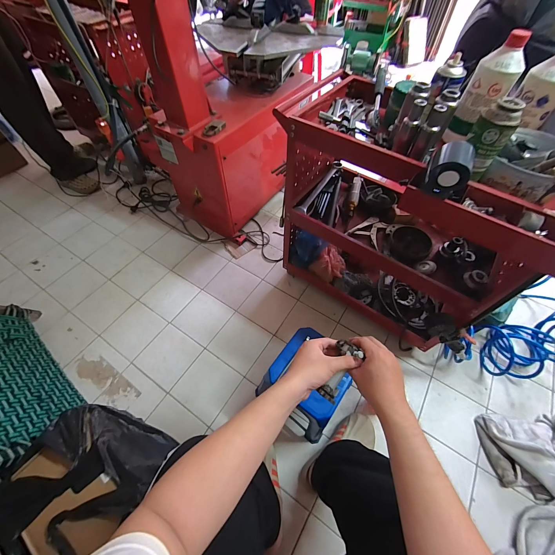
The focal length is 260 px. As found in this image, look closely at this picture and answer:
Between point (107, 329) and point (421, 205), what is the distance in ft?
4.412

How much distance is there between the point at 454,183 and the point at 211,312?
3.201 feet

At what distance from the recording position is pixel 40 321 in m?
1.102

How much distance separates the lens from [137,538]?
0.853ft

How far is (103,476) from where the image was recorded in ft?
1.938

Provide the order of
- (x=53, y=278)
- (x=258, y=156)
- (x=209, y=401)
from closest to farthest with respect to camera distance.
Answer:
(x=209, y=401), (x=53, y=278), (x=258, y=156)

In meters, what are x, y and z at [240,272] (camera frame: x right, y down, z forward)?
(-0.184, -0.024, 1.265)

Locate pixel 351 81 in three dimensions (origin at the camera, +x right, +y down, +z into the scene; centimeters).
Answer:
(24.6, -64.7, 84.9)

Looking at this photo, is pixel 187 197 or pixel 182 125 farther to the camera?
pixel 187 197

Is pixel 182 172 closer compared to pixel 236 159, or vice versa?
pixel 182 172

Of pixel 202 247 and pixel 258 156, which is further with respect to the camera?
pixel 258 156

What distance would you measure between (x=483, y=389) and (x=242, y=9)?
189.9 cm

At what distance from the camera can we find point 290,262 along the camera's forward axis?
45.38 inches

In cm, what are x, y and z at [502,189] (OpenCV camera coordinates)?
(46.6, -18.3, 53.2)

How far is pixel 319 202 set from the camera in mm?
979

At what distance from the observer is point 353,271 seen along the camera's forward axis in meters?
1.220

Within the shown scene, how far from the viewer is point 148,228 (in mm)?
1448

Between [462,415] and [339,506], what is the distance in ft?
2.218

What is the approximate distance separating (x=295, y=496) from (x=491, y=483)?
2.133ft

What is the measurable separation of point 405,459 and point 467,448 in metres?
0.797

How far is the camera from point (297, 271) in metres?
1.175

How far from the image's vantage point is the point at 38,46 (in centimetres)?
155.7

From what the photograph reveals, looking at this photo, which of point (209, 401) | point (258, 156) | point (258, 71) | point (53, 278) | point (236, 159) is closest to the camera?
point (209, 401)
